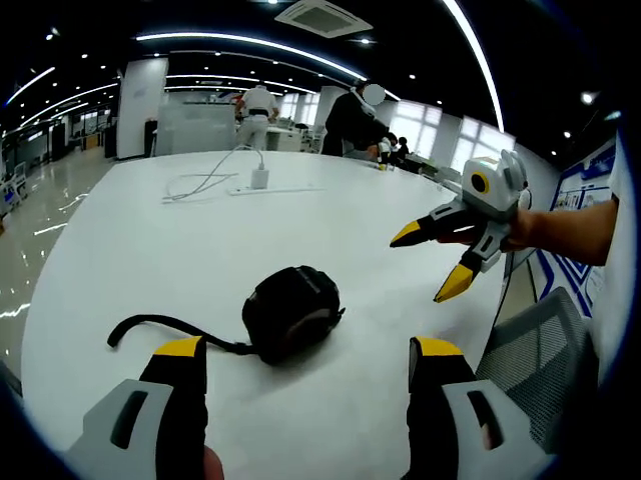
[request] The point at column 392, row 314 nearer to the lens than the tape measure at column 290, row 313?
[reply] Nope.
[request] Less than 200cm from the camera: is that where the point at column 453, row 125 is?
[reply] Nope.
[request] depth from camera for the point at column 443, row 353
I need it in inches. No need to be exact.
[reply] I'd estimate 3in.
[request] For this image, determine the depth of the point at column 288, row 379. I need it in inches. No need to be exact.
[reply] It's roughly 6in from the lens.
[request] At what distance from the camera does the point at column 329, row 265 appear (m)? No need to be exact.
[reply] 0.33m or so.
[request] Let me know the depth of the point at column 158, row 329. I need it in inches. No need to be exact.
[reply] 6in, roughly.
